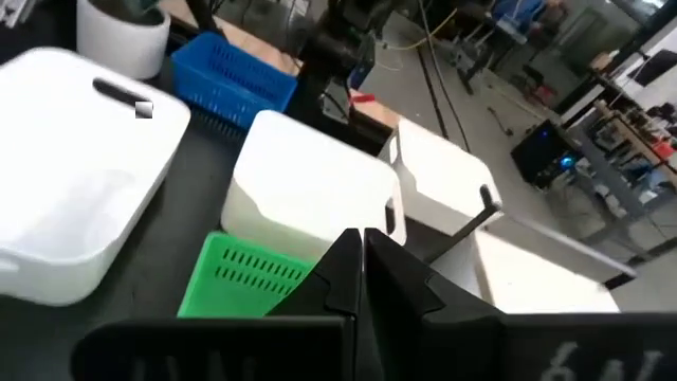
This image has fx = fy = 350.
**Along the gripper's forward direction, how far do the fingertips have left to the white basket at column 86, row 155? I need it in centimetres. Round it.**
24 centimetres

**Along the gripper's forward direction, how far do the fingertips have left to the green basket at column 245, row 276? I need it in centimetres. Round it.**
18 centimetres

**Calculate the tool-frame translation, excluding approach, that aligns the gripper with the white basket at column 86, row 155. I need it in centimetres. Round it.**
left 26 centimetres and down 3 centimetres

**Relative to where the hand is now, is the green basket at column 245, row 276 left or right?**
left

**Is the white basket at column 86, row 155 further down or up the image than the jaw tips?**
up

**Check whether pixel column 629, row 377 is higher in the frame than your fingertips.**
no

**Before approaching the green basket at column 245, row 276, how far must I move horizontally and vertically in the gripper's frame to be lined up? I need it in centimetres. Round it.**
left 10 centimetres and down 13 centimetres

